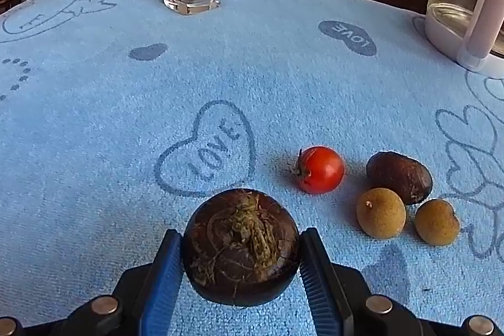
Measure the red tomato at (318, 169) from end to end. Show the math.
Real size ≈ 2.8 cm
Opposite edges: (295, 169), (344, 169)
Size in pixels = 344 − 295 = 49 px
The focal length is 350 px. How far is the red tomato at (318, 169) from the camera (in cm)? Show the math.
Distance = focal length × real size ÷ size in pixels = 350 × 2.8 ÷ 49 = 20.0 cm
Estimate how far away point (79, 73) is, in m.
0.25
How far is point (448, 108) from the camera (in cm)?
27.4
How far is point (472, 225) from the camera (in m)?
0.19
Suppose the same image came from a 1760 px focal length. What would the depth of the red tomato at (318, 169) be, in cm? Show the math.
Distance = focal length × real size ÷ size in pixels = 1760 × 2.8 ÷ 49 = 100.6 cm
